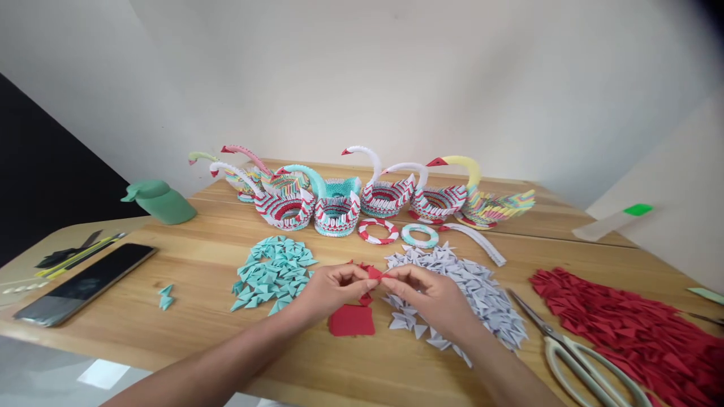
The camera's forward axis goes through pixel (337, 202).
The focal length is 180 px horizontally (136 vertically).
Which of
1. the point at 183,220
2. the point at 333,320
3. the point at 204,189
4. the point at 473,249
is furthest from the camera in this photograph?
the point at 204,189

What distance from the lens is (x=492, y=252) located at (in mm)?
383

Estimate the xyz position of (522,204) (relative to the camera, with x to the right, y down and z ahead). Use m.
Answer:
(0.436, 0.005, 0.418)

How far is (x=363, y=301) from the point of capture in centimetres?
29.6

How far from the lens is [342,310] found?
0.285 meters

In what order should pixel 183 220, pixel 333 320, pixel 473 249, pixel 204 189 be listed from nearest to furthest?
pixel 333 320 < pixel 473 249 < pixel 183 220 < pixel 204 189

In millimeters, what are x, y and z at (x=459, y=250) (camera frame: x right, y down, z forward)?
(281, 146, 411)

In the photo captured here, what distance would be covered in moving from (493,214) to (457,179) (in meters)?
0.241

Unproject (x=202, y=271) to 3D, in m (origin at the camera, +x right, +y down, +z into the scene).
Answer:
(-0.261, 0.175, 0.342)

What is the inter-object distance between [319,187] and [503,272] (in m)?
0.437

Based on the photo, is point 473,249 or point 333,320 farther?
point 473,249

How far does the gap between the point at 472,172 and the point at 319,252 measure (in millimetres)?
421

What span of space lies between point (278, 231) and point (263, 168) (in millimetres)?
226

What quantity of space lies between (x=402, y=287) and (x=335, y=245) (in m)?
0.197

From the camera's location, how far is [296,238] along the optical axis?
0.414m

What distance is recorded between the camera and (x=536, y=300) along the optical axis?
12.33 inches

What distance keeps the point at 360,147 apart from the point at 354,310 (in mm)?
391

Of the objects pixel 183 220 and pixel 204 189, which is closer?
pixel 183 220

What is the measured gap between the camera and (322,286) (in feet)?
0.750

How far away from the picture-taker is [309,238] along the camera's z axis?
0.413 meters

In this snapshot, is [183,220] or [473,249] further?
[183,220]

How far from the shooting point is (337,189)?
52.6 cm

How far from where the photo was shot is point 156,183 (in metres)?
0.394
